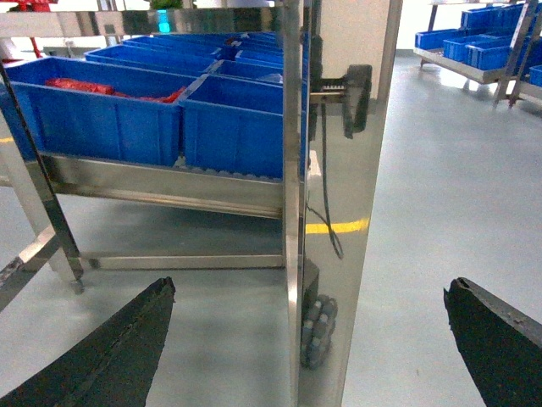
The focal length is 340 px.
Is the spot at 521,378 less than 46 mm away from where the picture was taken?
no

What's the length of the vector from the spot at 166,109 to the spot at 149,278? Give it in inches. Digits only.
18.7

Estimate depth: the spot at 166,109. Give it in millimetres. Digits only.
799

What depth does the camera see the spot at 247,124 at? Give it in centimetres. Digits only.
83.6

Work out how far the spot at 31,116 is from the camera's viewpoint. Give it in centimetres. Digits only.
80.2

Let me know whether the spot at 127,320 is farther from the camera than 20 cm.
no

